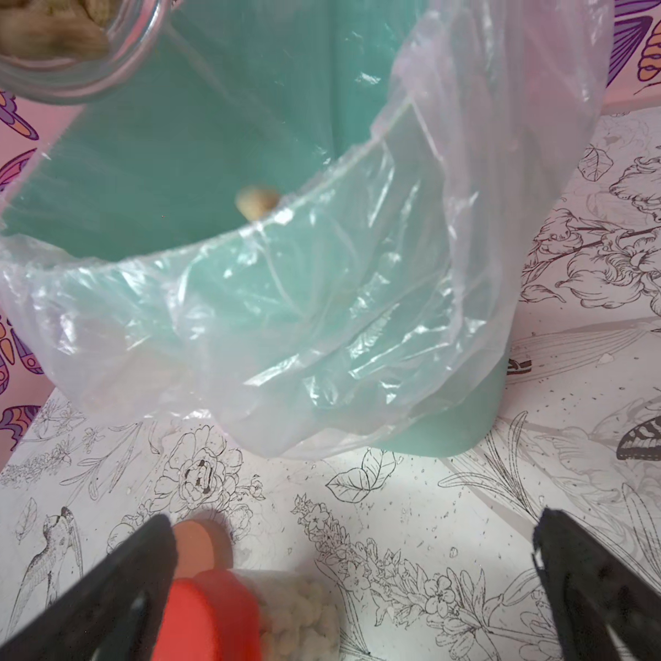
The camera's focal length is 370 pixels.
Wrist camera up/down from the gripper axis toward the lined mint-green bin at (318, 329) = Up.
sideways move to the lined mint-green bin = 0.4 inches left.
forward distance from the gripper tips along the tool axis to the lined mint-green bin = 1.0 inches.
